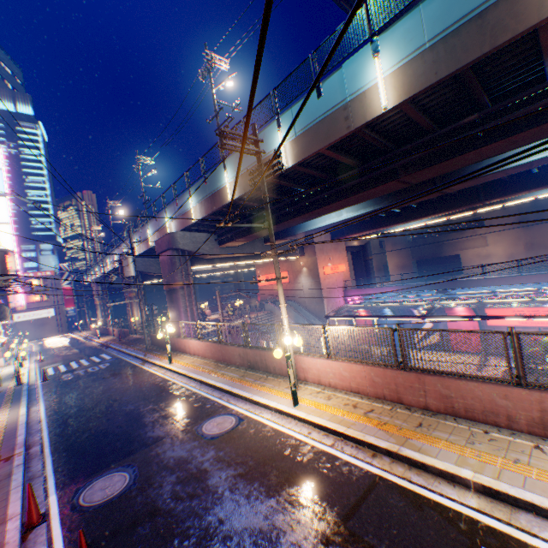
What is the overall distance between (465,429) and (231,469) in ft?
18.4

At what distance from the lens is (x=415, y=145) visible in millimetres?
11812

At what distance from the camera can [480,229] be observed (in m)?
41.4

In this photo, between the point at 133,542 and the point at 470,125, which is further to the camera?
the point at 470,125

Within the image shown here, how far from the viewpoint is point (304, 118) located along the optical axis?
12.1 metres

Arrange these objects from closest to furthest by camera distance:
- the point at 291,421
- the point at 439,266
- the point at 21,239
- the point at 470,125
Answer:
the point at 291,421, the point at 470,125, the point at 439,266, the point at 21,239

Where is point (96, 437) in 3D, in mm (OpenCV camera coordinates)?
(-6069, 5572, 9359)

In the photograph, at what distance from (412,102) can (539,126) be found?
4.25 meters

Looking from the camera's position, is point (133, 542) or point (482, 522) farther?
point (133, 542)

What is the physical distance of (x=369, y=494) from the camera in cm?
527

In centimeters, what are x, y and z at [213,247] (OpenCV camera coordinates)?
(-544, -235, 2470)

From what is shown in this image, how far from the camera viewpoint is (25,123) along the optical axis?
251ft

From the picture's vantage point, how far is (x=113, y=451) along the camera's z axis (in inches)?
325

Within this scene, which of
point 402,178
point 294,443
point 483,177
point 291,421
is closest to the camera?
point 294,443

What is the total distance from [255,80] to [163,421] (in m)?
10.9

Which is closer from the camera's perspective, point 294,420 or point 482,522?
point 482,522

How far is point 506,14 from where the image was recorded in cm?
708

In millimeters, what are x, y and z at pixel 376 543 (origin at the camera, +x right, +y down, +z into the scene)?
(1621, 4265, 4340)

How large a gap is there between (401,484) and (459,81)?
38.0ft

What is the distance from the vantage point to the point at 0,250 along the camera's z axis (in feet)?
36.8

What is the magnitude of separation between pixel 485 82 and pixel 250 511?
1374 centimetres

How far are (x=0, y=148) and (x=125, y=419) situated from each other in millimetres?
42956

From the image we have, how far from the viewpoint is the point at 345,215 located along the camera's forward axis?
21.2 metres
